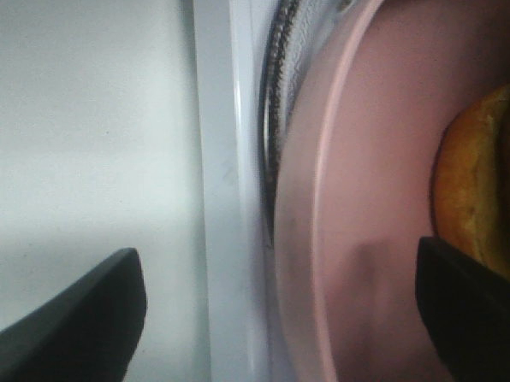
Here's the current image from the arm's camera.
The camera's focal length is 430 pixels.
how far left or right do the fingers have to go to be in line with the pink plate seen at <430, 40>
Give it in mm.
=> right by 63 mm
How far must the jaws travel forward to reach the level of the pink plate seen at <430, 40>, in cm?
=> 7.4 cm
